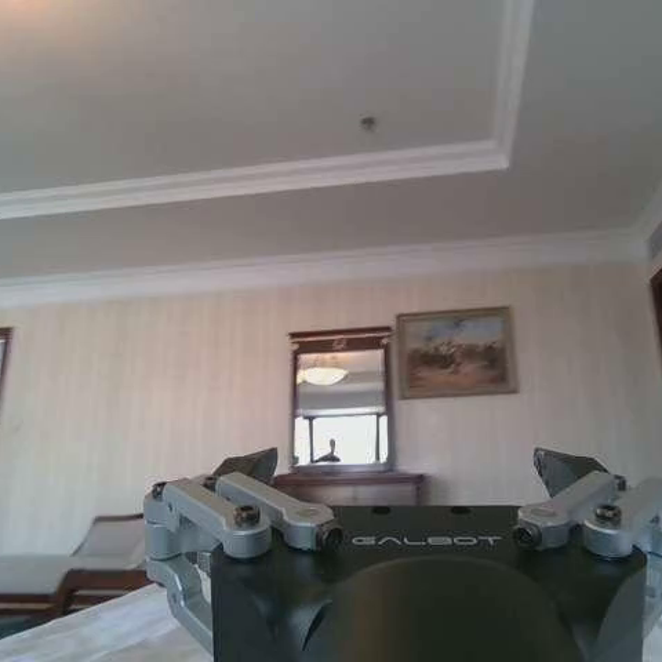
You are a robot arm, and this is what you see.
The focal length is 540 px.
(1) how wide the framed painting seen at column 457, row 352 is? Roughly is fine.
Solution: about 77 centimetres
